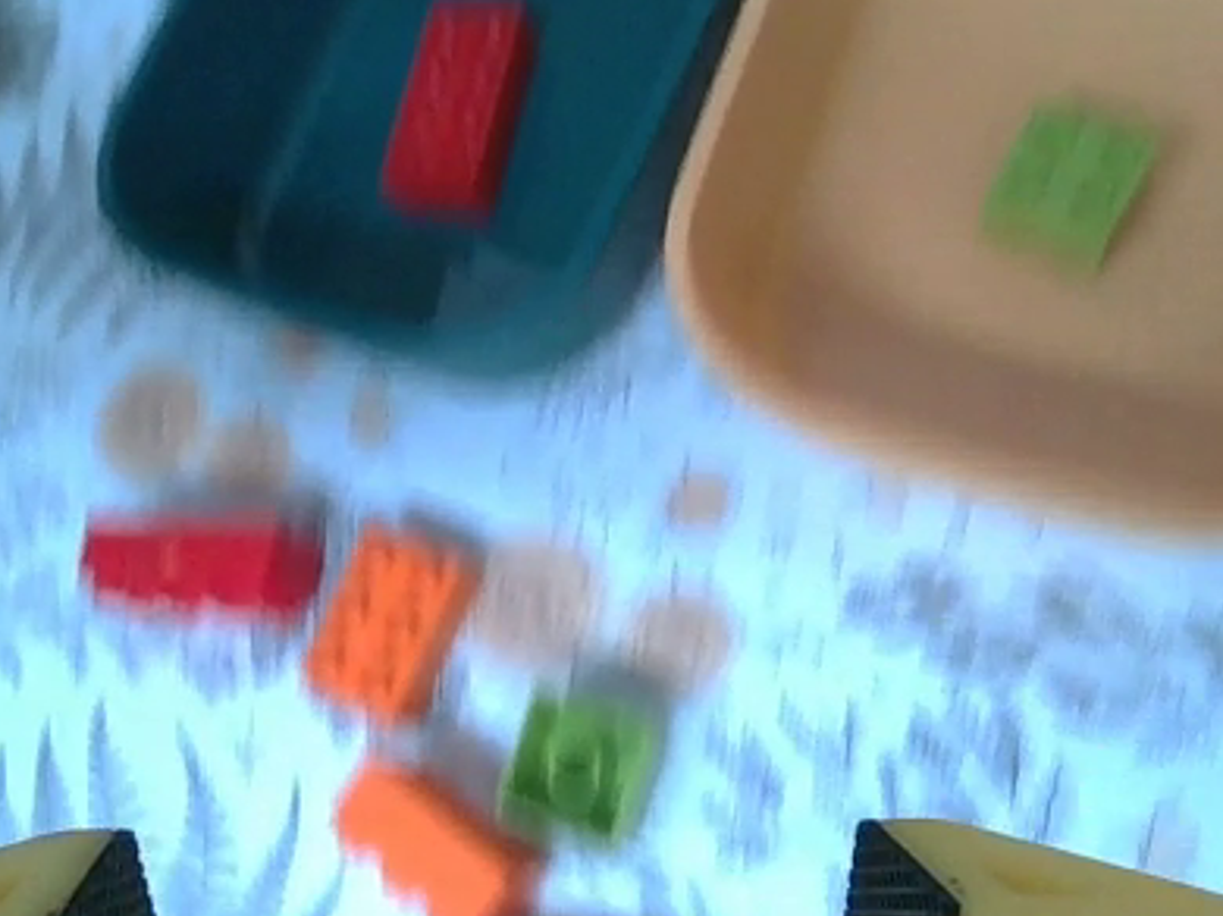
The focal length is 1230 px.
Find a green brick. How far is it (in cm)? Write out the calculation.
Location: (1070, 183)
Edges: (1043, 251), (1099, 111)
Apparent span = √((1099 − 1043)² + (251 − 111)²) = 151 px
Actual span ≈ 3.8 cm
Depth = focal length × actual span / apparent span = 1230 × 3.8 / 151 = 31.0 cm
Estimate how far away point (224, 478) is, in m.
0.39
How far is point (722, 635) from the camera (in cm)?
31.8
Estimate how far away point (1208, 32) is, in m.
0.32
